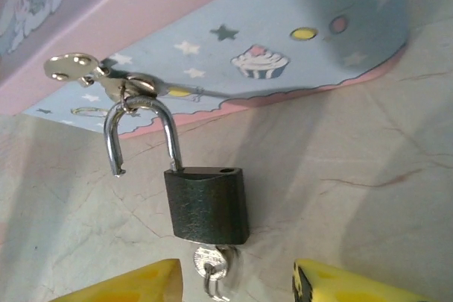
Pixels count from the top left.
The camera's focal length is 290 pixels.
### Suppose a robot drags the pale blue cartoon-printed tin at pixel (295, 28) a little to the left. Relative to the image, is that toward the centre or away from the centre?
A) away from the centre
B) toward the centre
B

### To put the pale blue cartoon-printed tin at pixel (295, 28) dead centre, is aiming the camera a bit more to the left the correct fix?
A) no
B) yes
A

